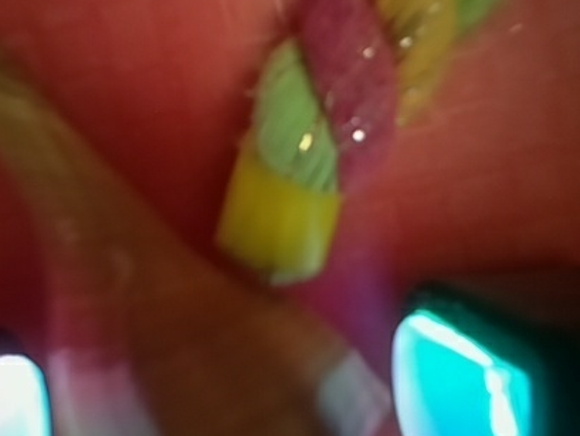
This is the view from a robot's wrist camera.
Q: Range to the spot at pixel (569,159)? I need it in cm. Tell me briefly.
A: 7.5 cm or so.
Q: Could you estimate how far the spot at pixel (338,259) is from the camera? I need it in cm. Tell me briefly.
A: About 7.3 cm from the camera.
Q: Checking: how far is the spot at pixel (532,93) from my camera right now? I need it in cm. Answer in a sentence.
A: The spot at pixel (532,93) sits about 7.2 cm away.
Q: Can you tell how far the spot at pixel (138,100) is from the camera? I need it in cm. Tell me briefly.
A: Maybe 6.4 cm.
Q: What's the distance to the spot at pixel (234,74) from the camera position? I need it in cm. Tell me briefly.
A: Maybe 6.5 cm.
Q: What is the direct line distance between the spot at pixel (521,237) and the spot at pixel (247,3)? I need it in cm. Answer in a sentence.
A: It comes to 5.4 cm.
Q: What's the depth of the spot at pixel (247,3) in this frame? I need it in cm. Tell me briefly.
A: Close to 6.3 cm.
